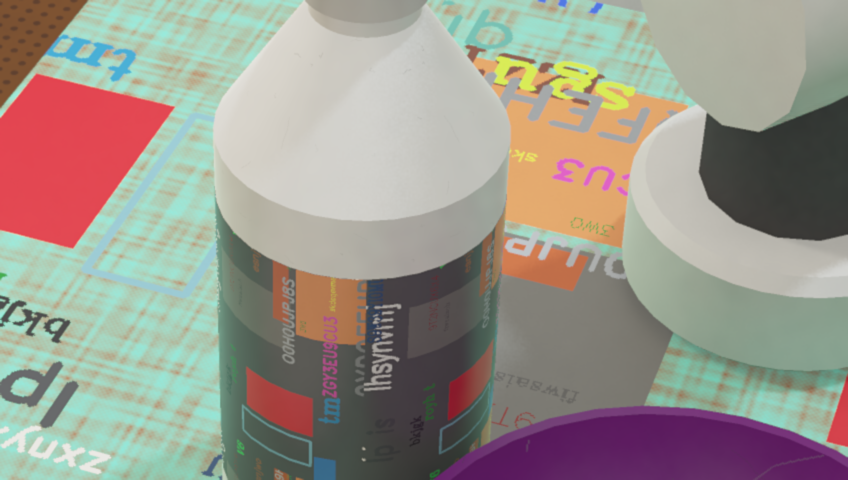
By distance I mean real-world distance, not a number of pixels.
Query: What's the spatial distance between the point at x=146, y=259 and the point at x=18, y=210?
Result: 4.5 centimeters.
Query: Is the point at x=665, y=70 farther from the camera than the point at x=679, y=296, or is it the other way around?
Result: The point at x=665, y=70.
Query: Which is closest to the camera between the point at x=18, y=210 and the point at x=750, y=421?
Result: The point at x=750, y=421.
